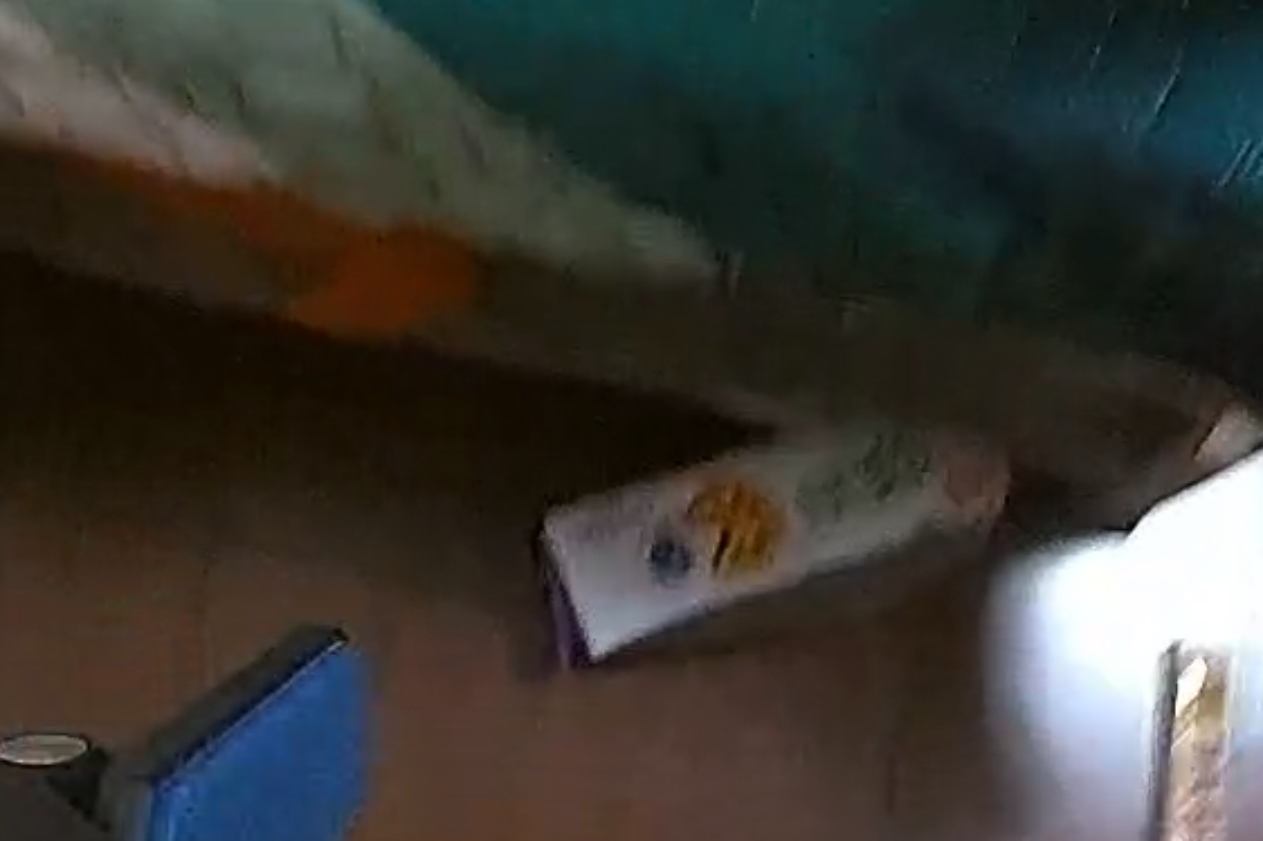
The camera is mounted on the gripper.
1. So if the thin wrapper strip at (1180,833) were to go to where the small carton at (747,540) is, what's that move in the camera's left/right, up/down and forward/back? Use millimetres. Use signs: + is right and down and forward.
[-172, -131, -41]
2. Is the small carton at (747,540) skinnier than 30 millimetres? Write 1 for yes and 0 for no.
0
